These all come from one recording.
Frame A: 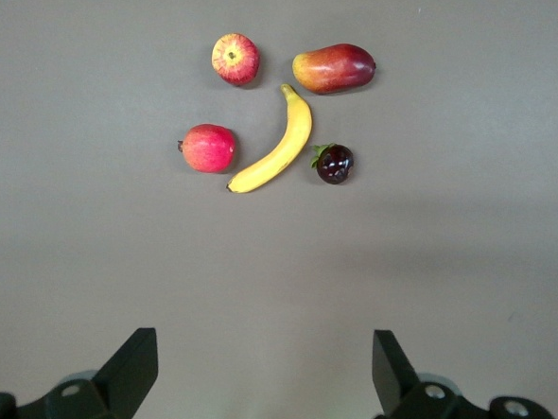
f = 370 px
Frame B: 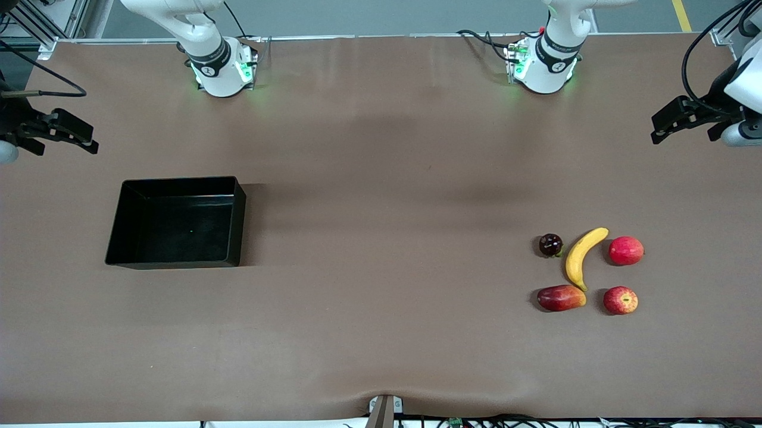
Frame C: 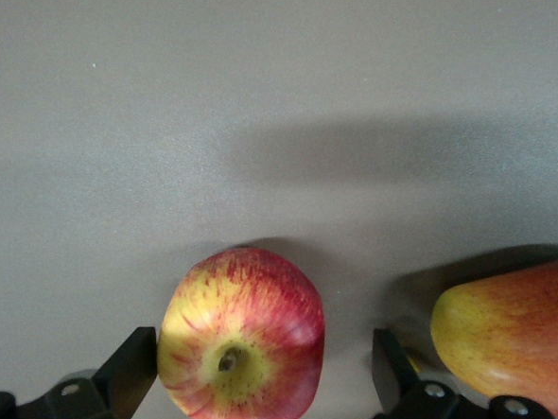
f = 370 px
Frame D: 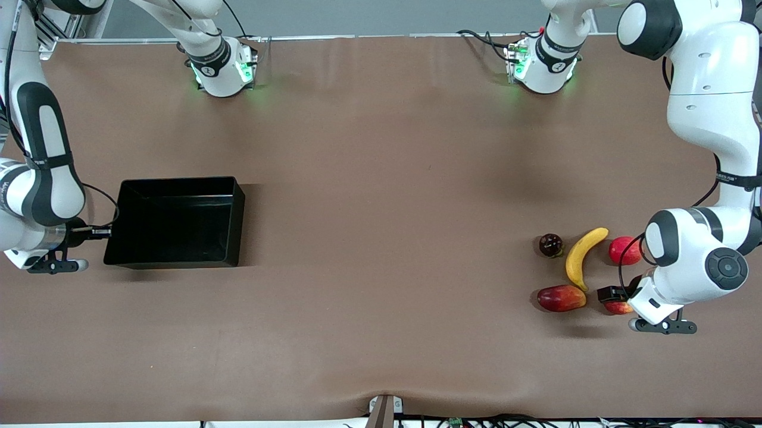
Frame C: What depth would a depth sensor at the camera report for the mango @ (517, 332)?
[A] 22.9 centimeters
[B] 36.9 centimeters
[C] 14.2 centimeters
[C] 14.2 centimeters
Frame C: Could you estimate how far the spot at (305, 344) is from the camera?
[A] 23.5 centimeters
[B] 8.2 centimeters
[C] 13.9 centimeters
[C] 13.9 centimeters
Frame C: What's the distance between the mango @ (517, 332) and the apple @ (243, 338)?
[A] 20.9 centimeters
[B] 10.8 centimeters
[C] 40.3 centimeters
[B] 10.8 centimeters
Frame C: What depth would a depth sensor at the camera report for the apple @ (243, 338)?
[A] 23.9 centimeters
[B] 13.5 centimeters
[B] 13.5 centimeters
